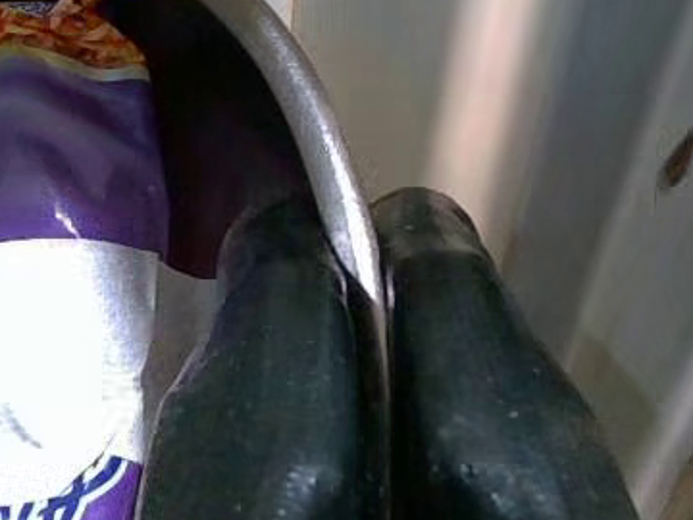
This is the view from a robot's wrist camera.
More than 20 cm between the camera and pixel (29, 156)?
Answer:
no
Which has the larger distance to the camera, the purple snack packet located at (37, 205) or pixel (230, 430)?
Answer:
purple snack packet located at (37, 205)
I need the actual distance from the purple snack packet located at (37, 205) to pixel (230, 430), not the on-screen one. (in cm) Leave out the unit.
Answer:
6.0
In this image, is pixel (387, 220) over 15 cm away from the camera?
Answer:
no
